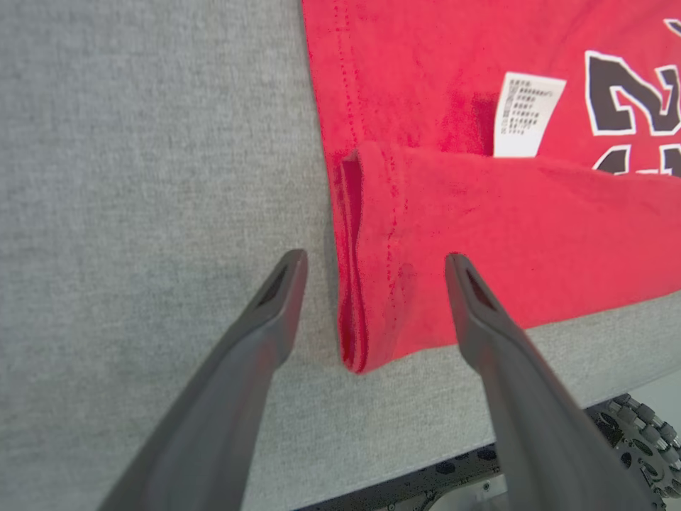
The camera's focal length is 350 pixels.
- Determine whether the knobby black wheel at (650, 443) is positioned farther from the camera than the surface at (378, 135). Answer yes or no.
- yes
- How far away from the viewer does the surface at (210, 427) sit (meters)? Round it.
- 0.06 meters
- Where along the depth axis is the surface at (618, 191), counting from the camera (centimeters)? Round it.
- 16 centimeters
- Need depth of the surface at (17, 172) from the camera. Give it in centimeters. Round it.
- 11 centimeters
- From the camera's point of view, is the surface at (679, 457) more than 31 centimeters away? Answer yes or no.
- yes
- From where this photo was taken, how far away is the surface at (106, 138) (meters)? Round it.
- 0.11 meters
